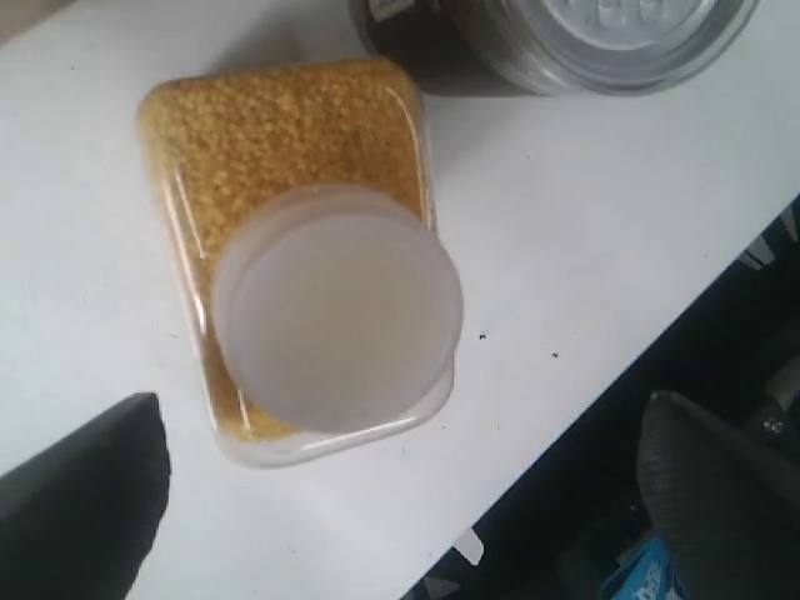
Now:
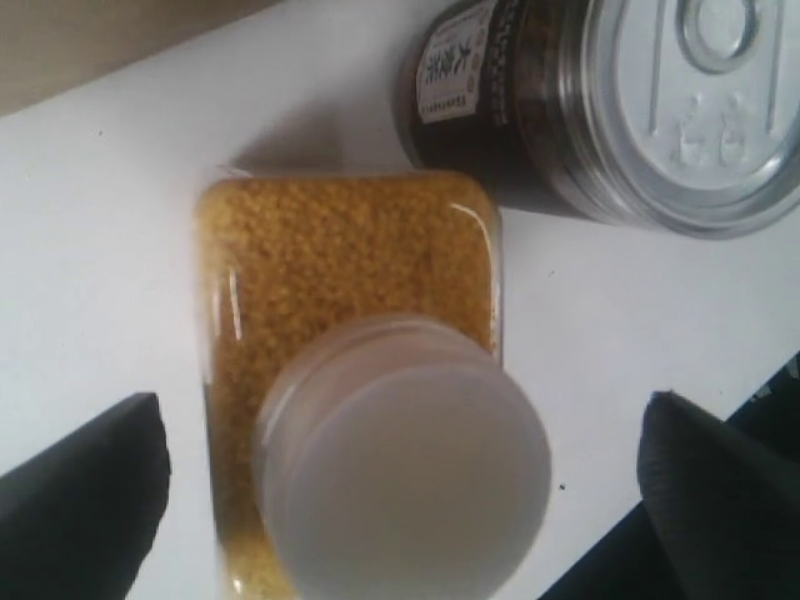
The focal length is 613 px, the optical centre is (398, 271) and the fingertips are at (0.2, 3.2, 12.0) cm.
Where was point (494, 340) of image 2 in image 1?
[428, 206]
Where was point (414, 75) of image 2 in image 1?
out of view
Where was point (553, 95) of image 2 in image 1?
out of view
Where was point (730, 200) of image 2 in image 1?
[656, 56]
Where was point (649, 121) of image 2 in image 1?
out of view
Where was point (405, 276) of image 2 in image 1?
[336, 154]
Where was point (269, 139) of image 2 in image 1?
[233, 50]
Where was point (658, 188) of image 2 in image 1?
[581, 54]
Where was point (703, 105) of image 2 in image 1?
out of view
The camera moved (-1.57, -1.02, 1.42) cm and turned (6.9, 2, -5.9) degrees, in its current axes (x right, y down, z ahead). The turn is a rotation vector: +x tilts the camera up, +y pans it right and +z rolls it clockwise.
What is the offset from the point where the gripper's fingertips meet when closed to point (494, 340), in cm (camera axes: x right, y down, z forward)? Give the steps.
Same point in image 1: (428, 206)
Lens distortion: small
Corrected for the turn = (428, 206) rotated by (-6.9, -2, 5.9) degrees = (409, 282)
Parallax in x = 409 - 494 = -85 px
Pixels from centre = 409 - 398 = 11 px
Depth = (focal length * move right - pixels from centre * move ahead) / parallax = (613 * (-1.57) - 11 * 1.42) / (-85) = (-962.41 - 15.62) / (-85) = -978.03 / (-85) = 11.5 cm
Right of the camera = (x - centre x) * depth / focal length = (494 - 398) * 11.5 / 613 = 1.8 cm
Down from the camera = (y - centre y) * depth / focal length = (340 - 271) * 11.5 / 613 = 1.3 cm
Offset = (right, down, depth) - fingertips = (1.8, 1.3, 11.5) - (0.2, 3.2, 12.0) = (1.6, -1.9, -0.5) cm
Between the fingers? no
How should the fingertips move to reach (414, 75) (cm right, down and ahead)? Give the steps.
Same point in image 1: out of view, so can't triangulate
Depth ≈ 21.2 cm
Right of the camera = (x - centre x) * depth / focal length = (414 - 398) * 21.2 / 613 = 0.6 cm
Down from the camera = (y - centre y) * depth / focal length = (75 - 271) * 21.2 / 613 = -6.8 cm
Offset = (right, down, depth) - fingertips = (0.6, -6.8, 21.2) - (0.2, 3.2, 12.0) = (0.4, -10.0, 9.2) cm
Between the fingers? no
